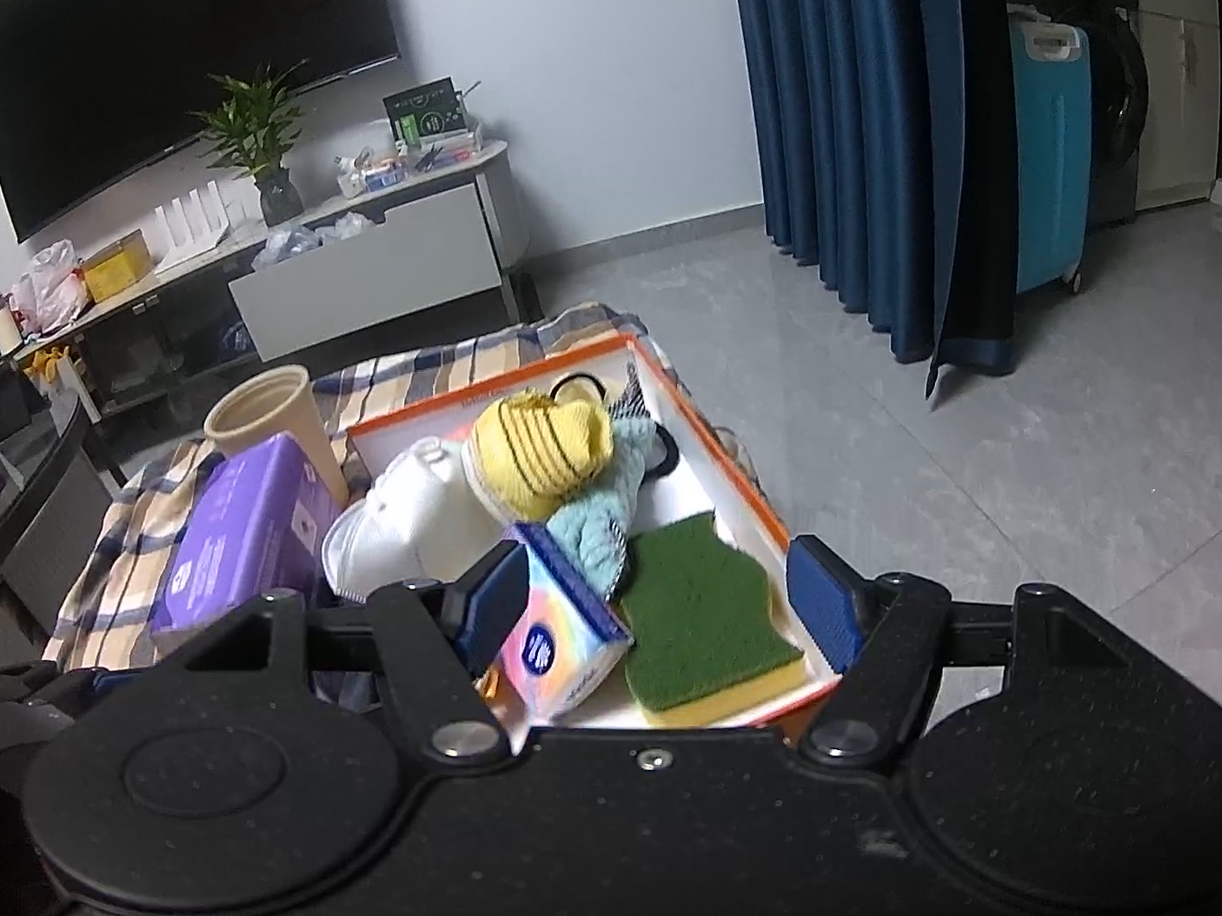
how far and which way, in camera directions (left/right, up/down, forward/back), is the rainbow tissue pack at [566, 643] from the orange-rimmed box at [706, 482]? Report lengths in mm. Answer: 63 millimetres to the left, 50 millimetres down, 113 millimetres back
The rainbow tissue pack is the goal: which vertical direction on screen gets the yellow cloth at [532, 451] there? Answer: down
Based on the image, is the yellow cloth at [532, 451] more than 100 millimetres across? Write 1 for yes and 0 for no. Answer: 0
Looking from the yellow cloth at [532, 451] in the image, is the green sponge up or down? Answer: down
